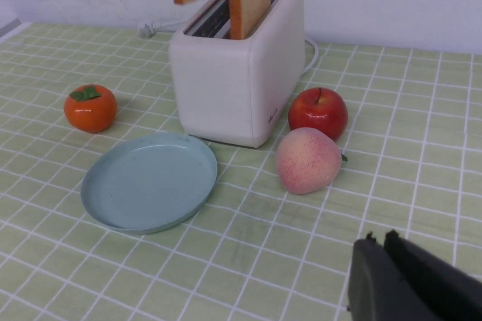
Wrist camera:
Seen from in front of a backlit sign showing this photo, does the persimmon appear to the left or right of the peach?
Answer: Left.
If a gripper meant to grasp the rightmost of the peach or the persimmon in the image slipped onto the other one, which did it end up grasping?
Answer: The persimmon.
